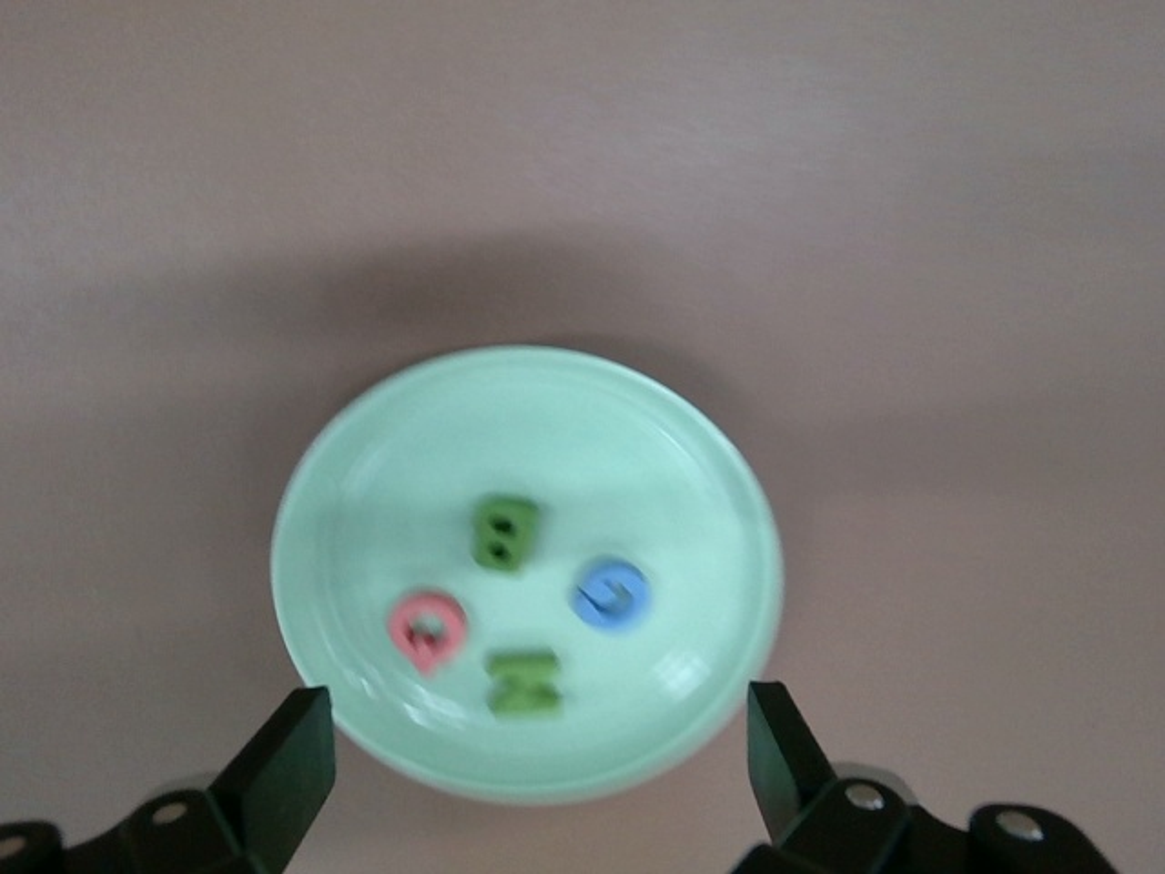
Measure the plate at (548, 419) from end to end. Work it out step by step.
True size ≈ 19.8 cm
Opposite edges: (271, 543), (781, 607)
Size in the image = sqrt((781 - 271)^2 + (607 - 543)^2) = 514 px
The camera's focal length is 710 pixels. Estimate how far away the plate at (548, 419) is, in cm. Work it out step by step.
Depth = focal length * true size / size in the image = 710 * 19.8 / 514 = 27.4 cm
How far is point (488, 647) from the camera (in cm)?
30.8
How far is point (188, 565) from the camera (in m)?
0.296
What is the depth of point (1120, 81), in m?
0.250
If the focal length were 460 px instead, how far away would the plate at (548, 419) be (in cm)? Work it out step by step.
Depth = focal length * true size / size in the image = 460 * 19.8 / 514 = 17.7 cm
